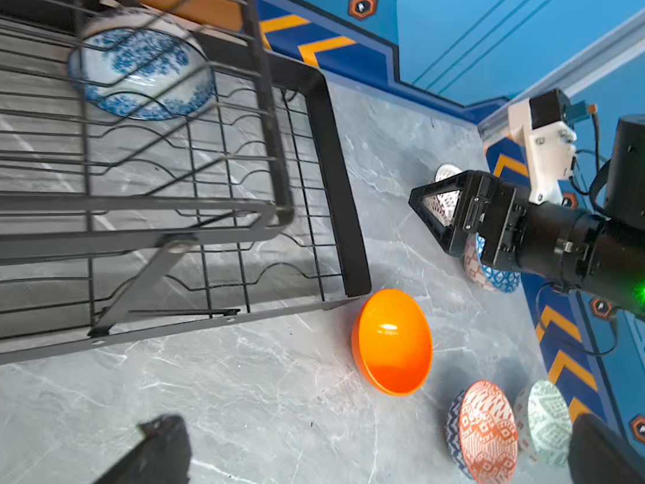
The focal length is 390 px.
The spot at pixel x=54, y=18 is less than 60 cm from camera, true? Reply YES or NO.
YES.
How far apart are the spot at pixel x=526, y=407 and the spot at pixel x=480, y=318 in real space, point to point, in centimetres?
14.1 cm.
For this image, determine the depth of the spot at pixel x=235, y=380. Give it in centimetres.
41.7 cm.
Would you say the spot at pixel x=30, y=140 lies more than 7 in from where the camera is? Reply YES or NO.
YES.
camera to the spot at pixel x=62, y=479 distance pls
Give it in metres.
0.336 m.
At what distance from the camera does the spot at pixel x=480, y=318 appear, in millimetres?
638 mm.
